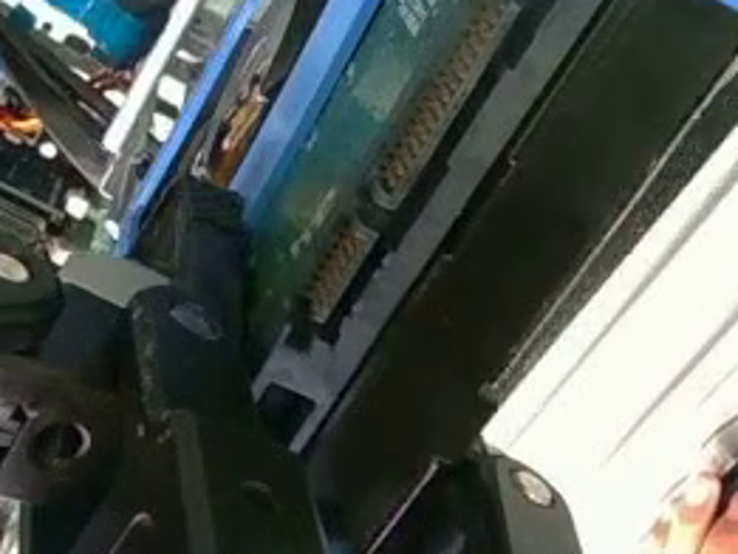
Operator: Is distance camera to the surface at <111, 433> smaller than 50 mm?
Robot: No.
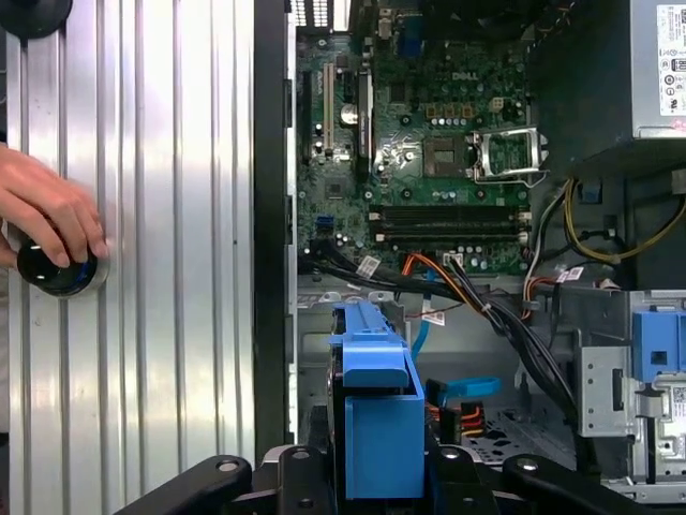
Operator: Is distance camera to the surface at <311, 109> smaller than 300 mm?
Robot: No.
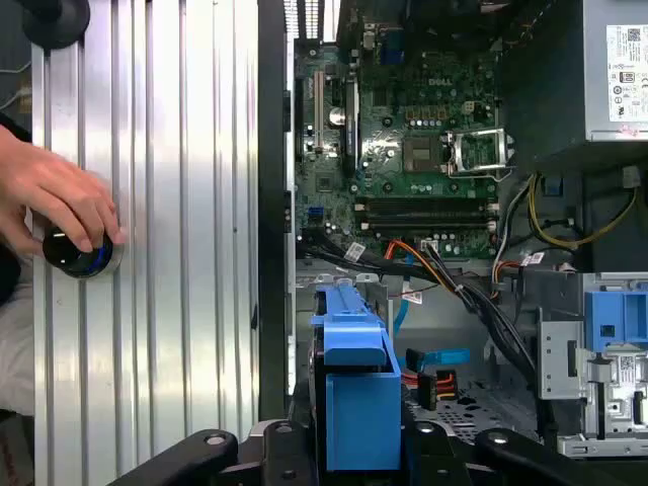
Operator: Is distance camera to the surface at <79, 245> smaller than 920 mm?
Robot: Yes.
